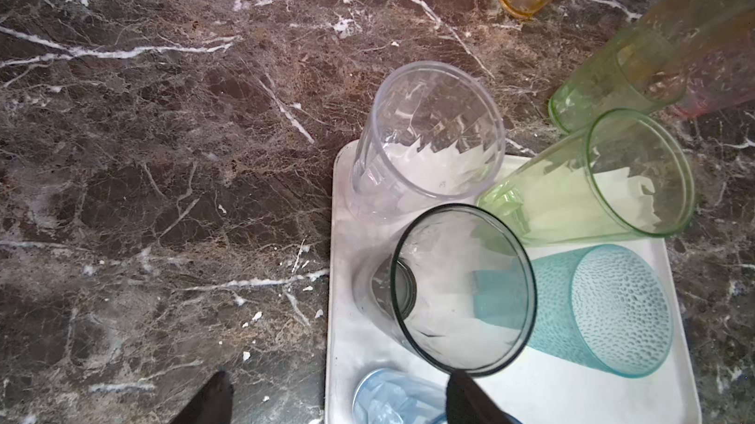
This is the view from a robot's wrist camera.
What forward advance puts the fingertips level with the tray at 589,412?
Answer: 12.7 cm
Robot, how far forward along the tool axis is the tall translucent green tapered tumbler at 626,169 from your fingertips?
Answer: 15.8 cm
In the wrist camera, up or down from the end effector centerline, how far is the tray?
Answer: down by 21.7 cm
In which direction and by how much should the end effector translate sideways to align with the tray?
Answer: right by 24.7 cm
